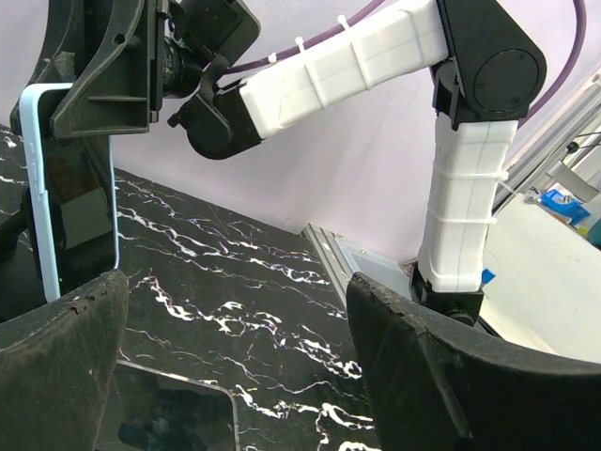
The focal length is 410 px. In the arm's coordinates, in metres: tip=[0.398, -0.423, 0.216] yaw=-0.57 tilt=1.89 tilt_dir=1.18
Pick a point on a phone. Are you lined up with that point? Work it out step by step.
Phone: at (69, 163)
Going straight down, the gripper lands: below the picture
Gap right in the picture ≈ -0.095 m
Gap up in the picture ≈ 0.129 m
Picture right, in the arm's axes = (cos(yaw), sin(yaw)) = (cos(-0.57), sin(-0.57)) = (0.842, -0.540)
Picture up, in the arm's axes = (-sin(yaw), cos(yaw)) = (0.540, 0.842)
Move = gap right × picture right + gap up × picture up = -0.095 × (0.842, -0.540) + 0.129 × (0.540, 0.842) = (-0.010, 0.160) m
New position = tip + move = (0.398, -0.423) + (-0.010, 0.160) = (0.388, -0.263) m
Distance to move = √((-0.010)² + 0.160²) = 0.160 m
Lined up (within 0.02 m)? 0.160 ≥ 0.02, so no
